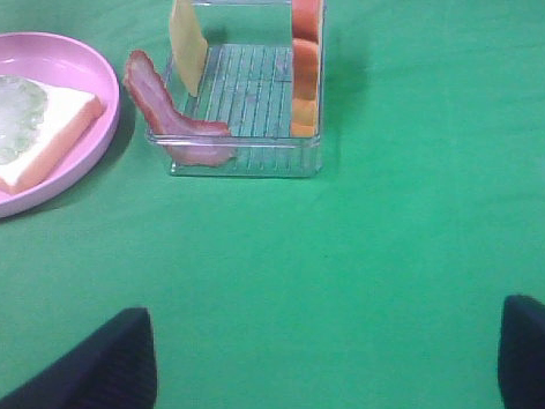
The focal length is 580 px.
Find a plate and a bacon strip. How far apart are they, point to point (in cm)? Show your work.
Plate: pixel (54, 59), depth ≈ 54.4 cm
Bacon strip: pixel (147, 88), depth ≈ 43.5 cm
Gap across the image ≈ 12.6 cm
Depth gap = 54.4 − 43.5 = 10.9 cm
Straight-line distance = √(gap across the image² + depth gap²) = √(12.6² + 10.9²) = 16.7 cm
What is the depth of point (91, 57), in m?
0.52
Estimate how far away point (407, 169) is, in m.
0.48
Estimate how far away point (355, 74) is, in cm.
55.4
